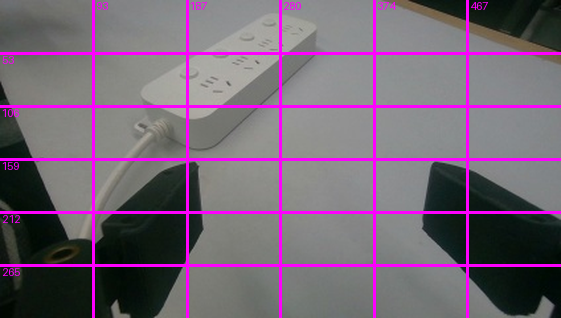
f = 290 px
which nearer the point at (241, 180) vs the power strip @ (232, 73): the point at (241, 180)
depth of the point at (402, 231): 18.6 cm
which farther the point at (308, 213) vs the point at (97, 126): the point at (97, 126)
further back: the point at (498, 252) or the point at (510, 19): the point at (510, 19)
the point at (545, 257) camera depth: 6.1 cm
